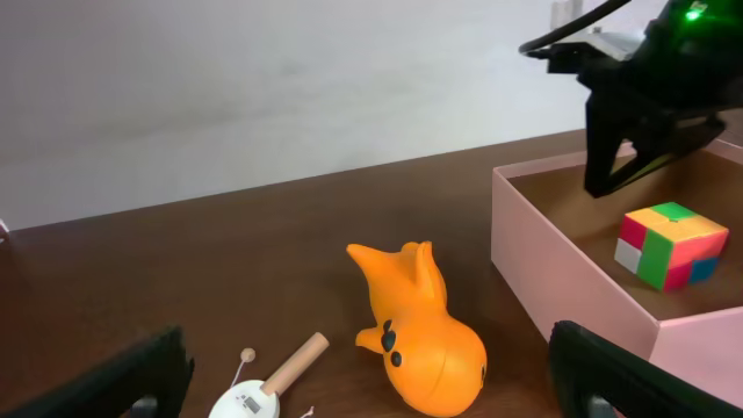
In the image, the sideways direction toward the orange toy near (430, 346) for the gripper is right.
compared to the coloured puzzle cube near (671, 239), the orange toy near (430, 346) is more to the left in this shot.
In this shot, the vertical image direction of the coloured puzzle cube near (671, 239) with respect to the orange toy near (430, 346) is up.
